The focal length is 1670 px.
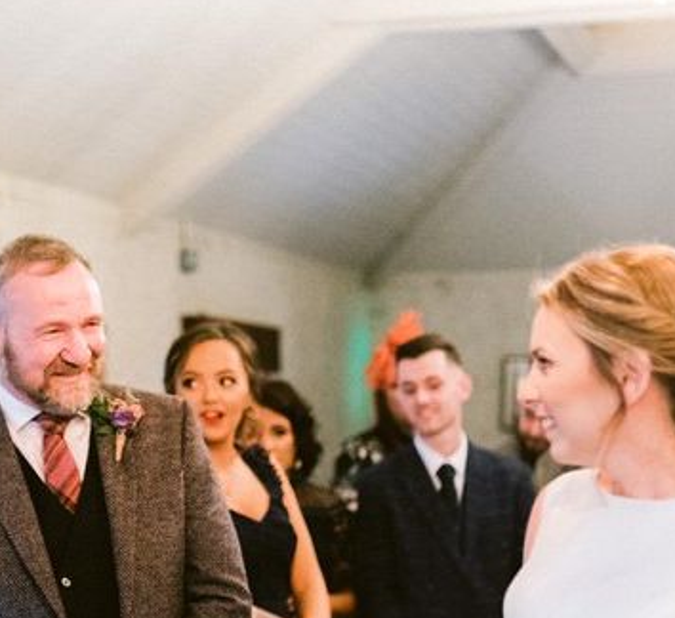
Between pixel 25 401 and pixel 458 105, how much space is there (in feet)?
20.3

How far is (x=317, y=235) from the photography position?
931 cm

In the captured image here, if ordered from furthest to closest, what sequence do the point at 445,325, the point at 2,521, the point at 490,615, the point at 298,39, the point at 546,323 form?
the point at 445,325, the point at 298,39, the point at 490,615, the point at 2,521, the point at 546,323

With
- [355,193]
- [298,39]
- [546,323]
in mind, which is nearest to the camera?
[546,323]

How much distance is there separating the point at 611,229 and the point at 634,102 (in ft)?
3.96

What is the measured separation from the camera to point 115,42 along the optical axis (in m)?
5.52

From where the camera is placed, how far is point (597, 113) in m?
9.15

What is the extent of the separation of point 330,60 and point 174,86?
0.67 meters

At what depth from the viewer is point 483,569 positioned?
14.8ft

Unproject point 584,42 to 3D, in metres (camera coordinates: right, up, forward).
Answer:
(1.24, 1.33, 8.53)

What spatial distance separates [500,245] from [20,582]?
794 centimetres

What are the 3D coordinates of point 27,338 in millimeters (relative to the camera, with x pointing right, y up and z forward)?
(-496, -47, 2670)

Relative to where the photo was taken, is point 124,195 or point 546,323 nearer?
point 546,323

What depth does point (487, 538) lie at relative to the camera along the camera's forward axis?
4.55 metres

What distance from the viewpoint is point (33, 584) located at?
2.58 m

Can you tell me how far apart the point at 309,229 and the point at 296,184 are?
870 mm

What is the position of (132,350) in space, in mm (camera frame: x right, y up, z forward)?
(-852, -170, 6940)

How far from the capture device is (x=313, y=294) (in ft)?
31.7

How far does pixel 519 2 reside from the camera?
6162mm

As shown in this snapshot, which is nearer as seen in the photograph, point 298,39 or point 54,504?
point 54,504

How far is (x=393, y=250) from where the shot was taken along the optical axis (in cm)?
1052

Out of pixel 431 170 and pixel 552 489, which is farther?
pixel 431 170

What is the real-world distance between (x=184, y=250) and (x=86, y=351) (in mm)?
4812
